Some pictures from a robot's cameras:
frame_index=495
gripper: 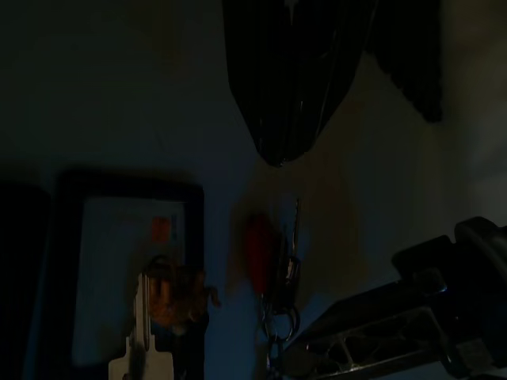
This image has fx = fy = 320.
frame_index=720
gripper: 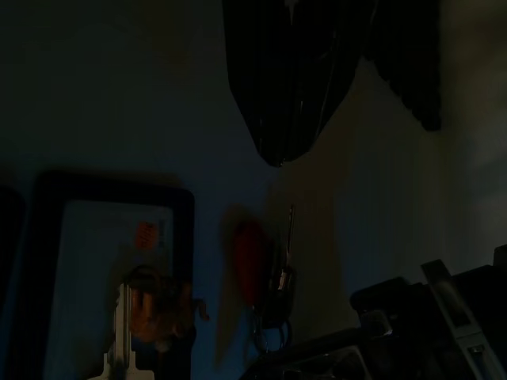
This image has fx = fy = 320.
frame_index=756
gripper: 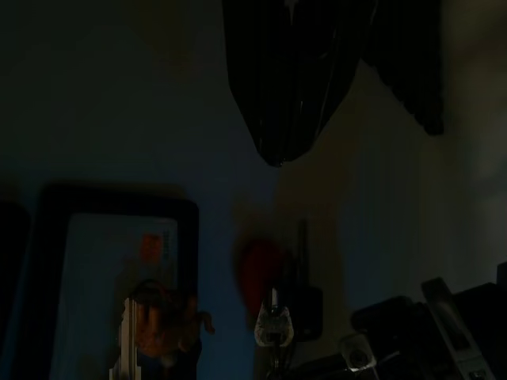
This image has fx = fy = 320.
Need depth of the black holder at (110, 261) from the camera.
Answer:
Estimated at 14.8 cm.
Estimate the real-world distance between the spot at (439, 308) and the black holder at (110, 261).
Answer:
About 15.4 cm, straight-line.
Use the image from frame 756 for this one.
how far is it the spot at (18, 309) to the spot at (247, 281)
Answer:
That's roughly 11.1 cm.
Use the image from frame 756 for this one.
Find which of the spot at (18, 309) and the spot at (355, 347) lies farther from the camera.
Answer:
It's the spot at (355, 347).
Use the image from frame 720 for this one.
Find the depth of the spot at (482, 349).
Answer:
The depth is 13.0 cm.
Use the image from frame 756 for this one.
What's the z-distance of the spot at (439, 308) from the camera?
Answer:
The depth is 14.2 cm.
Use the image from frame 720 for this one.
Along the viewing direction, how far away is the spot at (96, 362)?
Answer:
Around 12.9 cm.
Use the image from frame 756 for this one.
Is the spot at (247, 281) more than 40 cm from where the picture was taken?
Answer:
No
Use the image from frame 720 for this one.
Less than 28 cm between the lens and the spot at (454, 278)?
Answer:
Yes
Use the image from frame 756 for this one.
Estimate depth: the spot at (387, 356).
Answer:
About 14.4 cm.
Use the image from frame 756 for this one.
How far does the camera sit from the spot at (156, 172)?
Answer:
Close to 17.0 cm.
